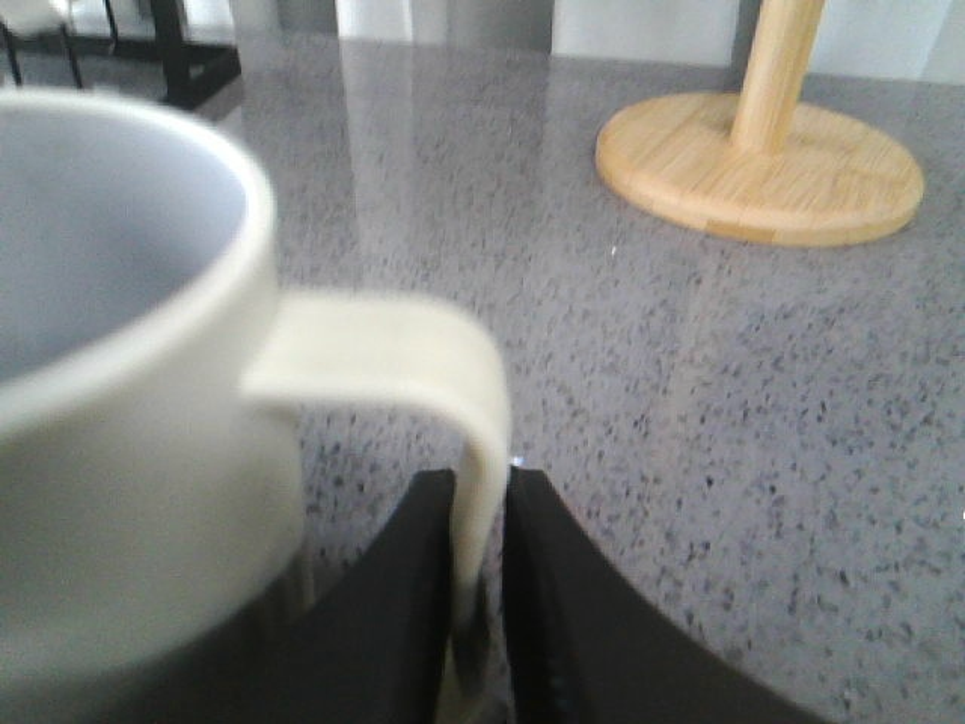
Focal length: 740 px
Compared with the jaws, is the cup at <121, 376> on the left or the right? For alignment with the cup at <121, 376>, the direction of travel is left.
